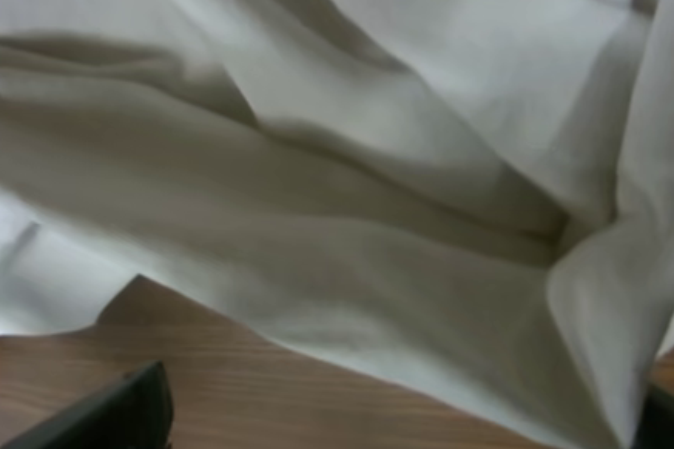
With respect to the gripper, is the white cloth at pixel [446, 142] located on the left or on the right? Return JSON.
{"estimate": "right"}
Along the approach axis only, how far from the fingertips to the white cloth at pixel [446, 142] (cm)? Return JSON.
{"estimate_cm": 4.6}
